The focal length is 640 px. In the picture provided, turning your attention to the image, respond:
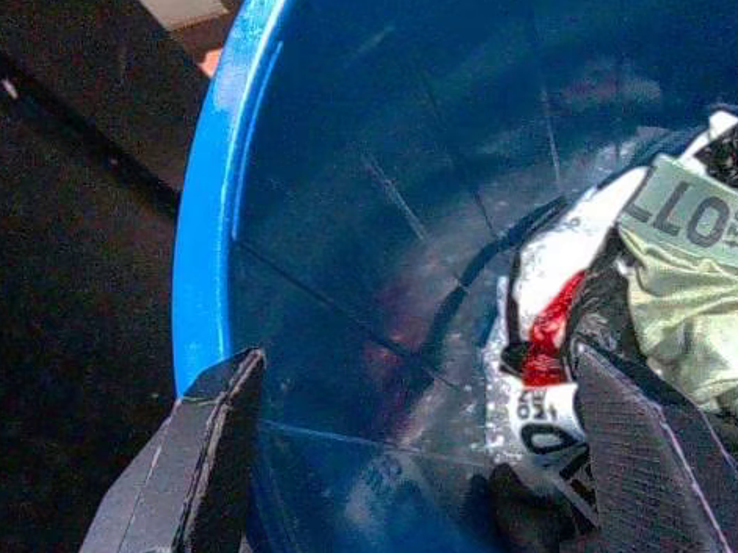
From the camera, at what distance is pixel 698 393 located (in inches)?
9.37

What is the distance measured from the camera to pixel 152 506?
0.07 m

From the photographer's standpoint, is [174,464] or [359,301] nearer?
[174,464]

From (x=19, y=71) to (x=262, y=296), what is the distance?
6.74 inches

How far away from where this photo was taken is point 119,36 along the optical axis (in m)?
0.31

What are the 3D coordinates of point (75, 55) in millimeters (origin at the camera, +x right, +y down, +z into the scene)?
(-132, -99, 280)

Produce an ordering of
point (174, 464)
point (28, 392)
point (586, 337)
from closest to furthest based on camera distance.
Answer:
point (174, 464) → point (28, 392) → point (586, 337)

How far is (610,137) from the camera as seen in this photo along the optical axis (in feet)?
1.02

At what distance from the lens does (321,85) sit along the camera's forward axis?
6.75 inches

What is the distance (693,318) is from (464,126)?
119 mm

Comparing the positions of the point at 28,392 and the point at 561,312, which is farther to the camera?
the point at 561,312

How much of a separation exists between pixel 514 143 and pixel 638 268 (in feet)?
0.25

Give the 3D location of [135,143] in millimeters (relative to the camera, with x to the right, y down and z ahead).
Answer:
(-113, -64, 304)

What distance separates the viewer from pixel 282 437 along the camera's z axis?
0.16 meters

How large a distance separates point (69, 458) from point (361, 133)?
0.511ft

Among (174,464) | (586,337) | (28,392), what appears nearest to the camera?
(174,464)

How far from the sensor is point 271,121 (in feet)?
0.51

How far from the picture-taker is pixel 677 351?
10.14 inches

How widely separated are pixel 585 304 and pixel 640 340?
0.03 m

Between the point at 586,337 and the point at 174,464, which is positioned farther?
the point at 586,337

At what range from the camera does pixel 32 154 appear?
0.24 m

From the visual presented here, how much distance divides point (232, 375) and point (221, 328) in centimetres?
2.8

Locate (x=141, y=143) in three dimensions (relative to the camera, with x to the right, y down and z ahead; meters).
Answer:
(-0.112, -0.065, 0.307)
